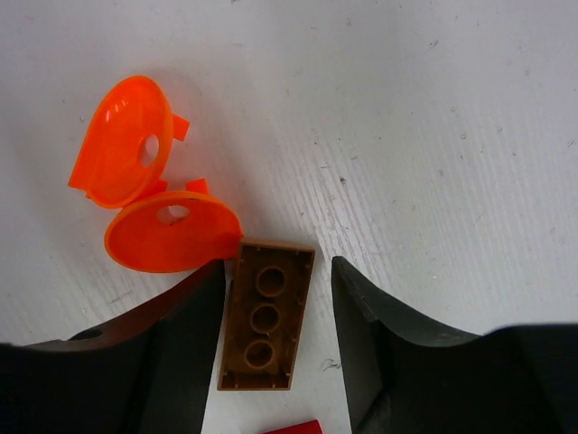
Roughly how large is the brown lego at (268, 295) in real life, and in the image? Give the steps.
True span ≈ 6.4 cm
Endpoints: (251, 389), (278, 242)
Span in the image = √((278 − 251)² + (389 − 242)²) = 149 px
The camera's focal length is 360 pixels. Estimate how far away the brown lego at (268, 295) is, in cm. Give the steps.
Depth = focal length × true span / span in the image = 360 × 6.4 / 149 = 15.5 cm
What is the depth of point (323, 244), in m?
0.160
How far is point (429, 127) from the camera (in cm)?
16.1
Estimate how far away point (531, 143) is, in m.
0.172
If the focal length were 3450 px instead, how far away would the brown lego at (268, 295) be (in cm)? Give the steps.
Depth = focal length × true span / span in the image = 3450 × 6.4 / 149 = 148.2 cm
